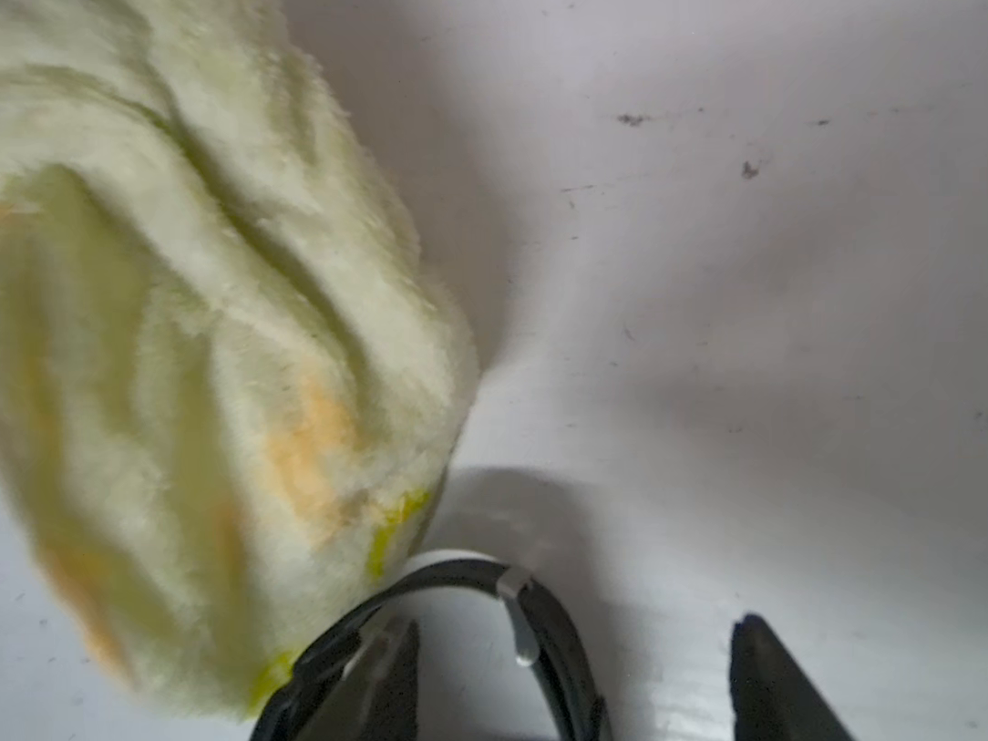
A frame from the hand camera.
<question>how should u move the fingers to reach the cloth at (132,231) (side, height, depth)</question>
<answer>left: 8.7 cm, up: 4.6 cm and forward: 4.9 cm</answer>
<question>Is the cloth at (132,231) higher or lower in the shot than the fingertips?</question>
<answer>higher</answer>
